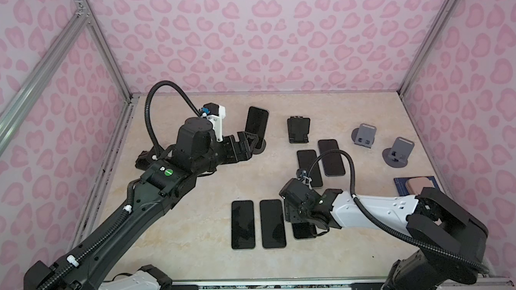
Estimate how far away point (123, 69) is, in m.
1.16
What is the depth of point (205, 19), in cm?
100.4
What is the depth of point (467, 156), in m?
0.94
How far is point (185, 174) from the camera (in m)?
0.54
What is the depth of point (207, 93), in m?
1.25
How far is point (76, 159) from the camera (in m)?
0.93
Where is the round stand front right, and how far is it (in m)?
(398, 156), 0.978 m
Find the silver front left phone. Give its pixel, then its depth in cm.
(325, 144), 105.4 cm
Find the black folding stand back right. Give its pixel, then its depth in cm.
(299, 121), 102.8 cm
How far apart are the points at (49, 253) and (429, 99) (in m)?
1.36
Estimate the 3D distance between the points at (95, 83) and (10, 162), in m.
0.42
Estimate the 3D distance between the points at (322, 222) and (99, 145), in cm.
84.2
